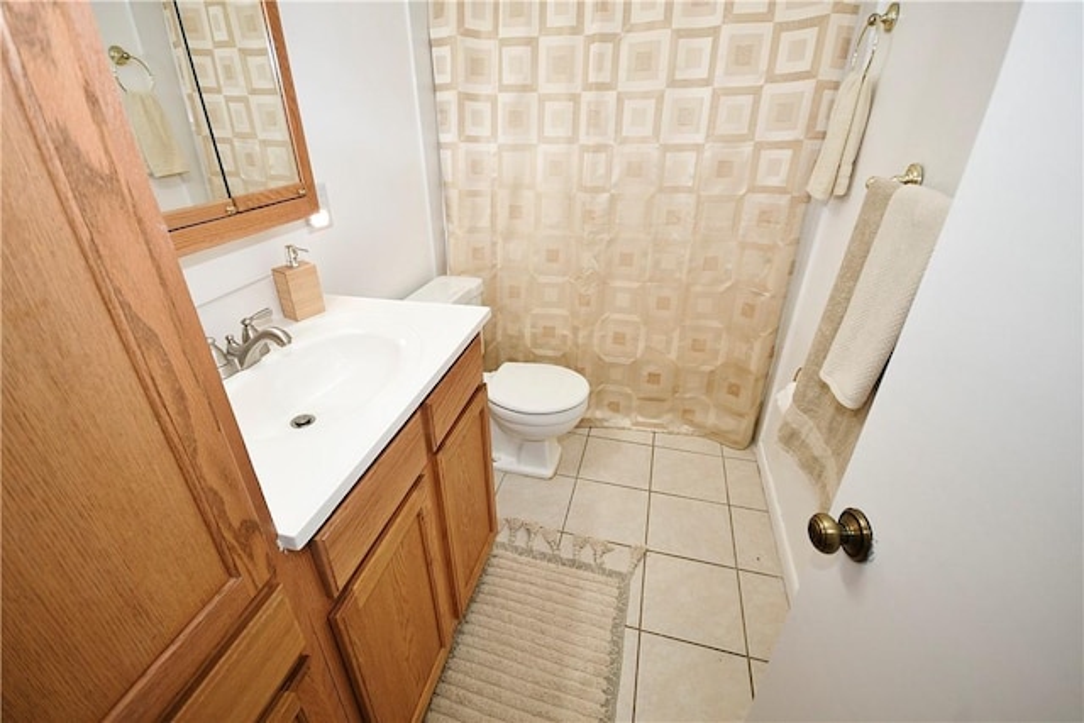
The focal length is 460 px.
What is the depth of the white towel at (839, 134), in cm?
135.9
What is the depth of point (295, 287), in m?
1.190
